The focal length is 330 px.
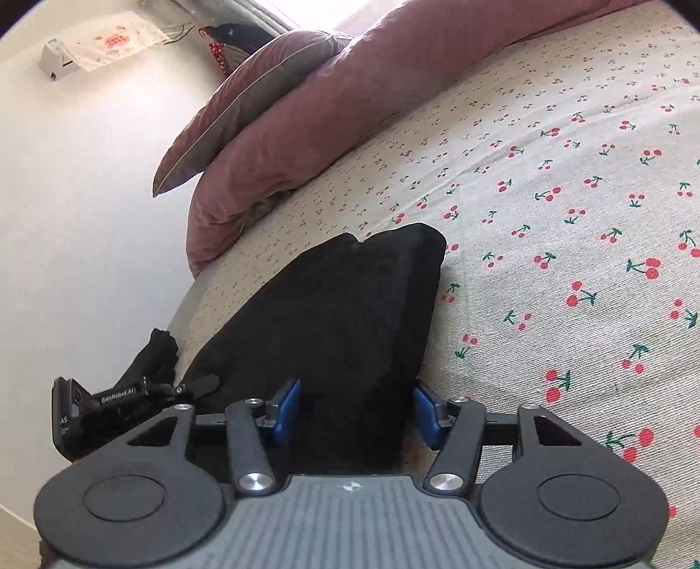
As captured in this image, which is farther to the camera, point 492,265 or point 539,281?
point 492,265

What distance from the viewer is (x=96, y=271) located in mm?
1063

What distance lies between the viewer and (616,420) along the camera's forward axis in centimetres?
8.0

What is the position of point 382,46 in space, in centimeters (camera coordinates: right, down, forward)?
(4.7, -43.1, 41.0)

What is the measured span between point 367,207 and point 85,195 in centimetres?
147.7

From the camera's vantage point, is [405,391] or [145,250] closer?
[405,391]

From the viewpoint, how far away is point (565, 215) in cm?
14.6

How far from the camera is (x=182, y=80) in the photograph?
154.7 centimetres

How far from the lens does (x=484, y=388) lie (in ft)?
0.43

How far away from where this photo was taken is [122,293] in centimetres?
115.2

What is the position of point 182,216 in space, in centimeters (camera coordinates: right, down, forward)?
(-88.8, -47.0, 146.8)

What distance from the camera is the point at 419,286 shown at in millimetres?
158

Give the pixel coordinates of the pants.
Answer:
[332, 315]

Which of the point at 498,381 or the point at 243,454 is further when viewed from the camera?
the point at 498,381

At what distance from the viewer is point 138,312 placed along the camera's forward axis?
1193 mm

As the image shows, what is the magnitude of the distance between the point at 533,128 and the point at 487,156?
0.168 ft

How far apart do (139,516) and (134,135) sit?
1.93 meters

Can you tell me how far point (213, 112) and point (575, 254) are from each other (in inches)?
30.99

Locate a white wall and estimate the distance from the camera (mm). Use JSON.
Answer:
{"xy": [88, 218], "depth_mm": 1045}
